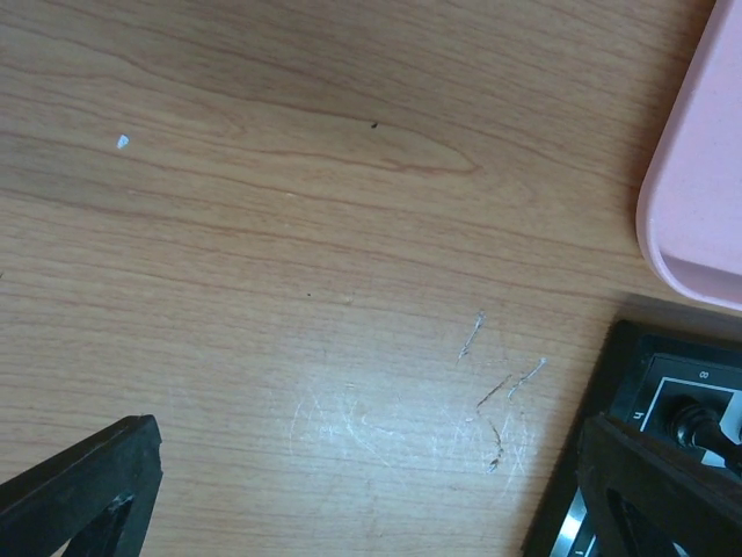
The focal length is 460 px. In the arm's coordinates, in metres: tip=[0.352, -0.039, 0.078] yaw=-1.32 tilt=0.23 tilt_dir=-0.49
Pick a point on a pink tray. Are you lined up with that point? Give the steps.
Pink tray: at (689, 215)
Spot straight below the gripper: (340, 332)
Error right in the image ≈ 0.127 m
Error up in the image ≈ 0.039 m
Image right, in the arm's axes = (cos(yaw), sin(yaw)) = (cos(-1.32), sin(-1.32)) = (0.248, -0.969)
Image up, in the arm's axes = (-sin(yaw), cos(yaw)) = (0.969, 0.248)
Move = error right · image right + error up · image up = 0.127 · (0.248, -0.969) + 0.039 · (0.969, 0.248) = (0.069, -0.113) m
New position = tip + move = (0.352, -0.039) + (0.069, -0.113) = (0.421, -0.152) m
Length of the move = √(0.069² + (-0.113)²) = 0.132 m
Lined up (within 0.02 m)? 0.132 ≥ 0.02, so no
